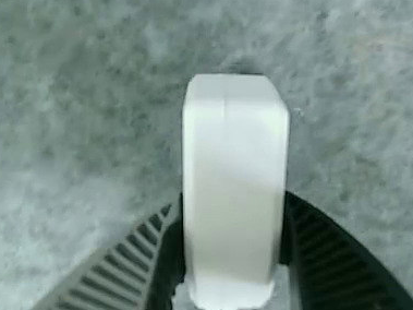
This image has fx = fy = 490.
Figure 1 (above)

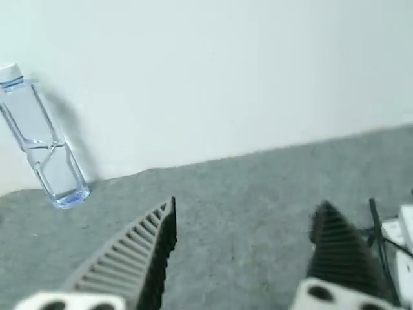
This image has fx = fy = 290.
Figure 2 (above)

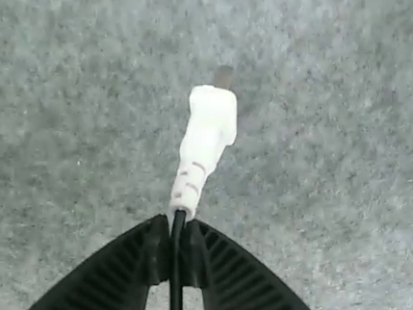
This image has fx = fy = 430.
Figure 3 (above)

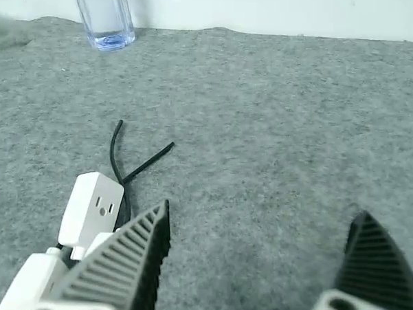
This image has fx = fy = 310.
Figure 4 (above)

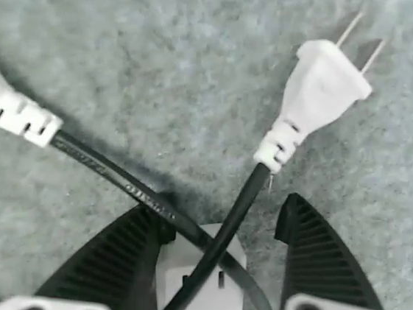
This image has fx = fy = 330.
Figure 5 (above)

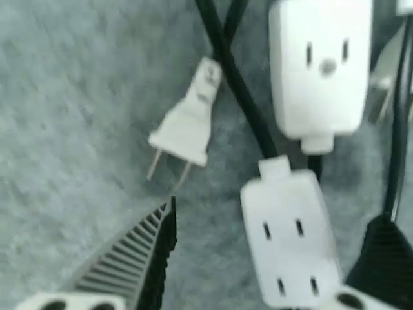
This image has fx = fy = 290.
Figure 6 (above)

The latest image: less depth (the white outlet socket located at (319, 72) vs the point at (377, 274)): point at (377, 274)
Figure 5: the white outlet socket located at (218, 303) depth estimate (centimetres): 11.7
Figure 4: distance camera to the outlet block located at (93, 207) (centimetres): 20.2
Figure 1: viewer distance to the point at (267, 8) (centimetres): 11.9
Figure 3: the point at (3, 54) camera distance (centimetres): 15.1
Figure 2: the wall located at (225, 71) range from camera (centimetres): 46.6
